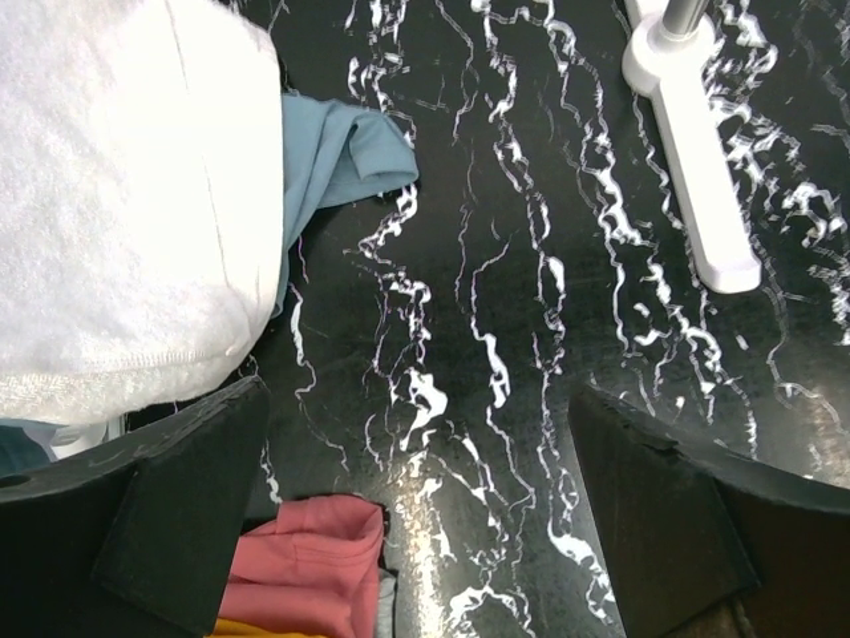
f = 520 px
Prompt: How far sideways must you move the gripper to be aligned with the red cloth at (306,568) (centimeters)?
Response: Left: 7.6 cm

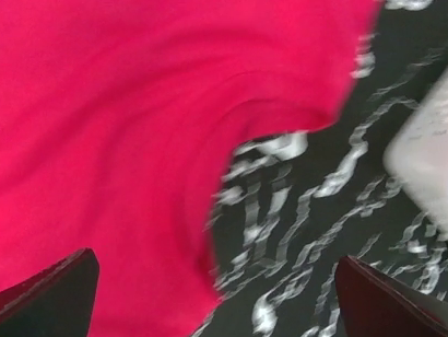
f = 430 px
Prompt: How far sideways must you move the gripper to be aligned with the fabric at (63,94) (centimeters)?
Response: Left: 8.7 cm

